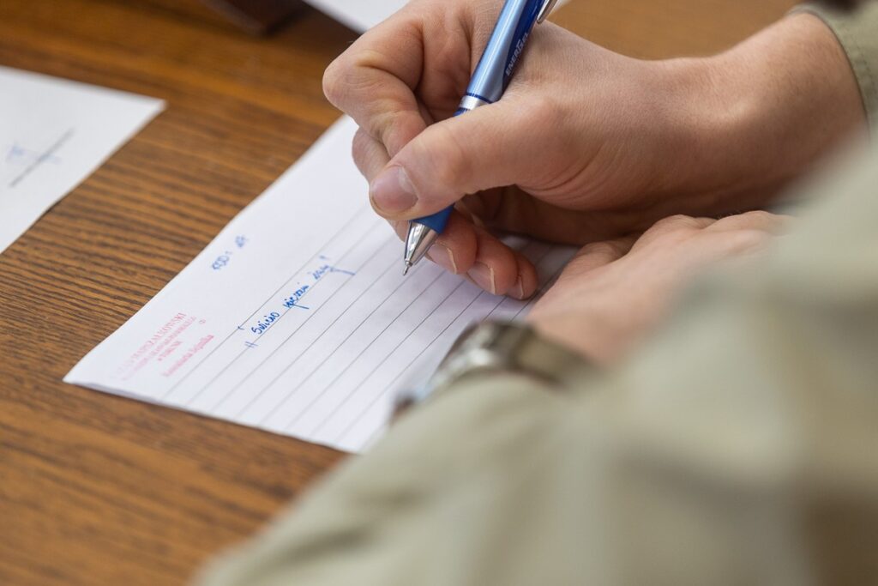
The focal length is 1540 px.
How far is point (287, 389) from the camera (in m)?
0.523
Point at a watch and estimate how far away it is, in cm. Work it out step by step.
Position in the image: (500, 359)
Edges: (398, 395), (584, 359)
Apparent span = sqrt((584 - 398)^2 + (395 - 359)^2) = 189 px
Actual span: about 5.4 cm
Depth = focal length * actual span / apparent span = 1540 * 5.4 / 189 = 44.0 cm
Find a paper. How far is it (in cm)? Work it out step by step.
Position in the image: (300, 312)
Edges: (65, 378), (571, 252)
Apparent span = sqrt((571 - 65)^2 + (378 - 252)^2) = 521 px
Actual span: about 18.9 cm
Depth = focal length * actual span / apparent span = 1540 * 18.9 / 521 = 55.9 cm
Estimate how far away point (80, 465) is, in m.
0.501
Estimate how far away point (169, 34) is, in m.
0.742
